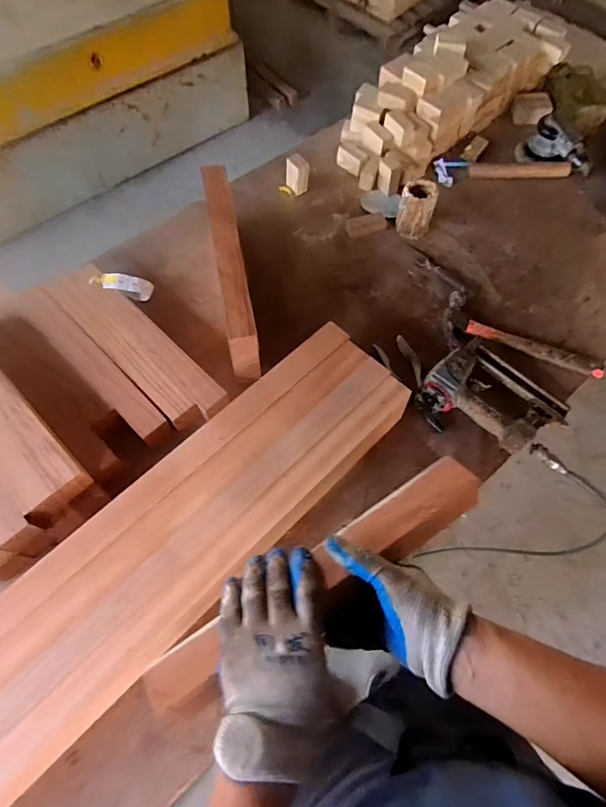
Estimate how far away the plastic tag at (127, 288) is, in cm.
82.8
